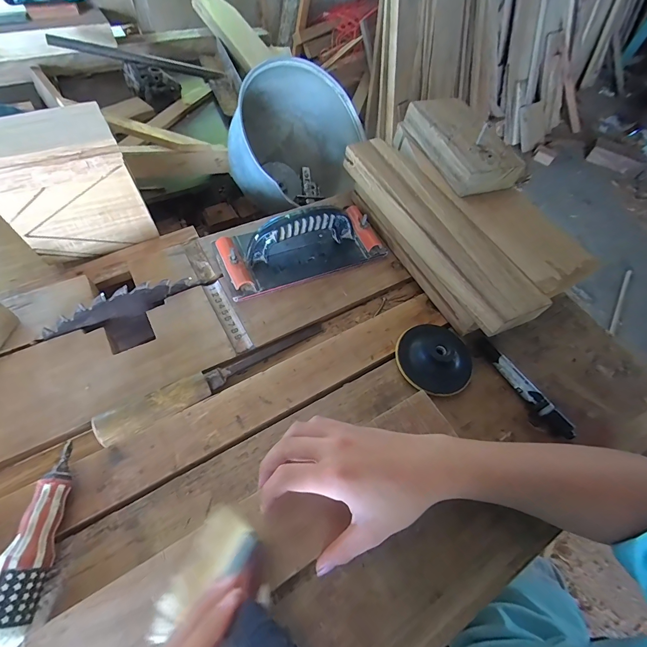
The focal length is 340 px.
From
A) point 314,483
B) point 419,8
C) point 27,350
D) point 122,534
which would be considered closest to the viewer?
point 314,483

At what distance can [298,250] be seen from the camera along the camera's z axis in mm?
461

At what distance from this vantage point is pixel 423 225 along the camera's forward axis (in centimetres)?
42.3

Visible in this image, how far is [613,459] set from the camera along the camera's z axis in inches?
12.45

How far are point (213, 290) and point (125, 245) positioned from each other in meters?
0.155

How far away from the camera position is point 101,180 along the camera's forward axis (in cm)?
38.4

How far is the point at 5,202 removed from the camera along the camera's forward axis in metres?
0.360

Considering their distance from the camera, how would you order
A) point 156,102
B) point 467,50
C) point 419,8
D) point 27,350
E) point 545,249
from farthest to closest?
point 467,50, point 419,8, point 156,102, point 545,249, point 27,350

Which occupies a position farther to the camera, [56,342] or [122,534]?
[56,342]

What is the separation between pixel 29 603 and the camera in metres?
0.243

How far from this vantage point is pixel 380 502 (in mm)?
258

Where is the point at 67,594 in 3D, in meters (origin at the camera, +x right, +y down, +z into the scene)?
(-0.203, 0.215, 0.267)

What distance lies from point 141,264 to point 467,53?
2696mm

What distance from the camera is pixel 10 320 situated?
0.364 m

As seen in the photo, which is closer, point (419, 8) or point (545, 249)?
point (545, 249)

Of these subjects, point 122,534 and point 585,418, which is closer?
point 122,534

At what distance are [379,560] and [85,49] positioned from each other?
102.9 centimetres

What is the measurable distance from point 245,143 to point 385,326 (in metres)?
0.348

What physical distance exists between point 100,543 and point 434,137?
59.8cm

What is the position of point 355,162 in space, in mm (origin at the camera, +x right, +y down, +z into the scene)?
(47, -237, 493)

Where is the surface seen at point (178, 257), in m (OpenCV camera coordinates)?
(-0.192, -0.087, 0.446)

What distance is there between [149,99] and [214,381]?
75.3 cm

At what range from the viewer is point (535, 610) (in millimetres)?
386
